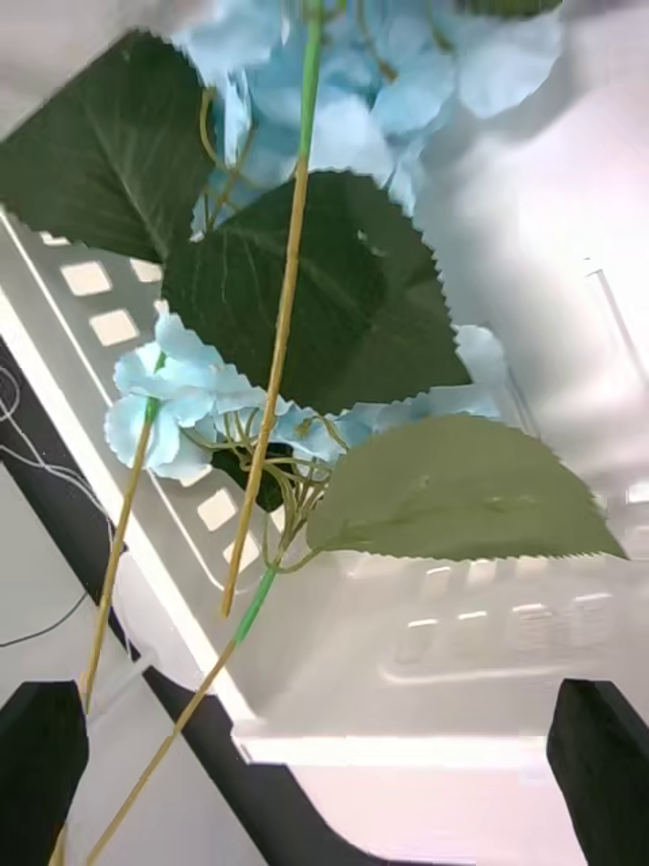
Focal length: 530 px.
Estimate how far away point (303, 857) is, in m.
1.771
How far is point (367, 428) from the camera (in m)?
0.200
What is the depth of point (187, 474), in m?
0.221
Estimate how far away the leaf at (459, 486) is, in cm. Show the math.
Real span ≈ 8.7 cm
Edge pixels: (328, 489), (585, 485)
Apparent span = √((585 − 328)² + (489 − 485)²) = 257 px
Depth = focal length × real span ÷ apparent span = 530 × 8.7 ÷ 257 = 17.9 cm
